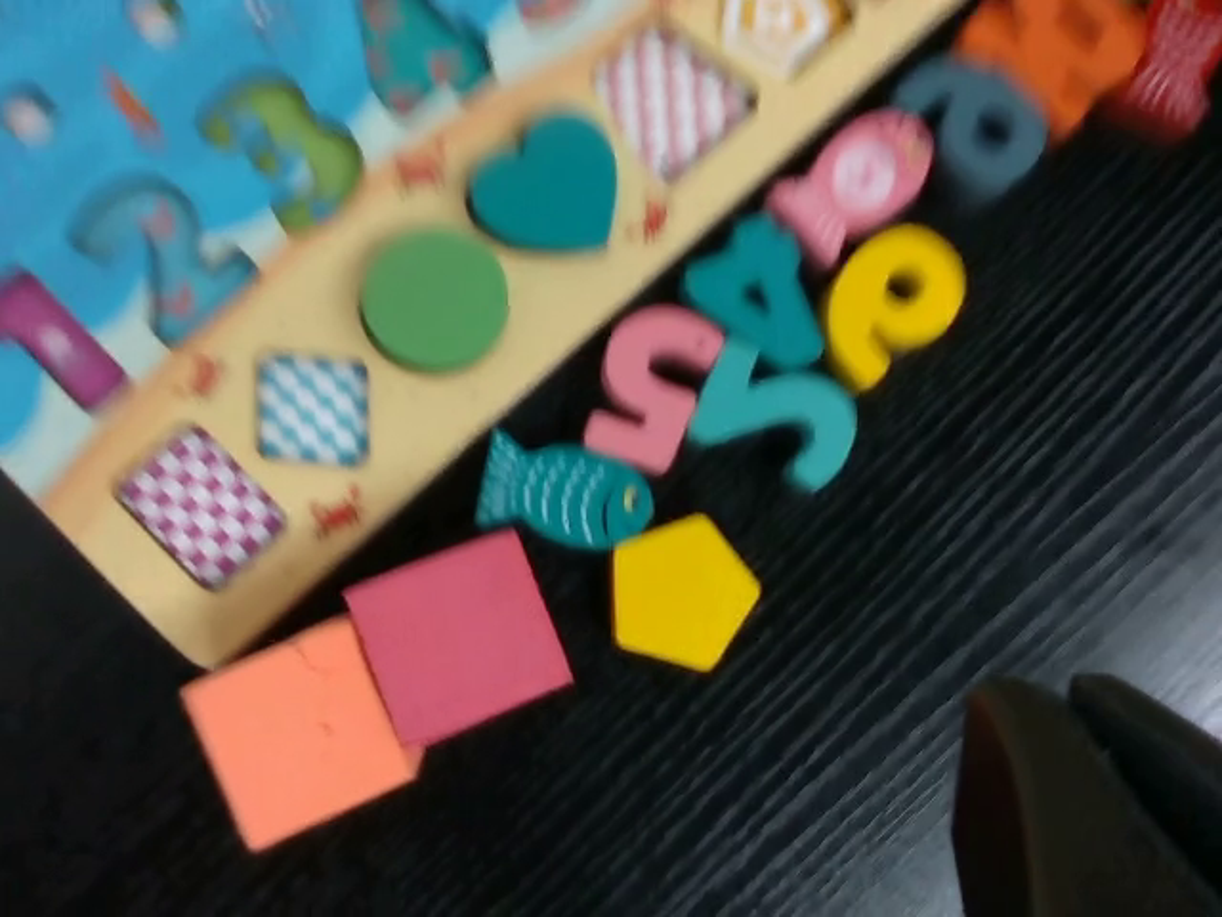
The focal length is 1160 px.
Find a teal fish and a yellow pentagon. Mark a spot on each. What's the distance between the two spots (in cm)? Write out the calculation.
Teal fish: at (579, 497), depth ≈ 26.5 cm
Yellow pentagon: at (684, 591), depth ≈ 26.4 cm
Gap across the image ≈ 3.2 cm
Depth gap = 26.5 − 26.4 = 0.1 cm
Total distance = √(gap across the image² + depth gap²) = √(3.2² + 0.1²) = 3.2 cm
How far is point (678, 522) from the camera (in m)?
0.27
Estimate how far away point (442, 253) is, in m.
0.27
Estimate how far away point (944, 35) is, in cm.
29.3
